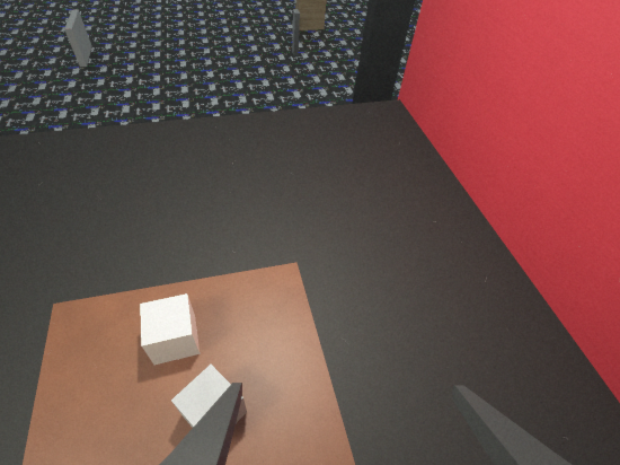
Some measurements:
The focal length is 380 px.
1. I'd like to know which is nearer the camera: the spot at (72,283) or the cube near (203,395).
1) the spot at (72,283)
2) the cube near (203,395)
2) the cube near (203,395)
2. For this image, determine the depth of the block near (168,330).
1) 46.2 cm
2) 29.0 cm
1) 46.2 cm
3. How far is the block near (168,330) to the cube near (203,395)?
1) 9.5 cm
2) 19.2 cm
1) 9.5 cm
4. Which one is more distant from the lens: the spot at (26,309) or the spot at (404,150)?
1) the spot at (404,150)
2) the spot at (26,309)
1) the spot at (404,150)
5. Tell me: the spot at (55,347) or the spot at (250,142), which is nearer the camera?
1) the spot at (250,142)
2) the spot at (55,347)
2) the spot at (55,347)
6. Which one's nearer, the spot at (493,20) or the spot at (268,415)?
1) the spot at (268,415)
2) the spot at (493,20)
1) the spot at (268,415)
7. What's the 3D distance the spot at (250,142) to the spot at (55,347)?
1) 26.6 cm
2) 102.1 cm
3) 52.1 cm
3) 52.1 cm
